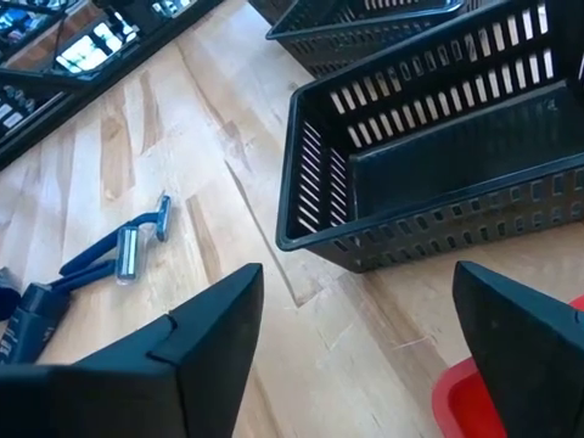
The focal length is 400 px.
Query: how far to strafe and how far to raise or lower to aim at the dark tube at (16, 319)
No need to be exact.
Result: 238 mm to the left; 114 mm down
Query: How far forward must the end effector still travel before its fingertips come level with the dark tube at (16, 319)? No need to be exact.
Result: 143 mm
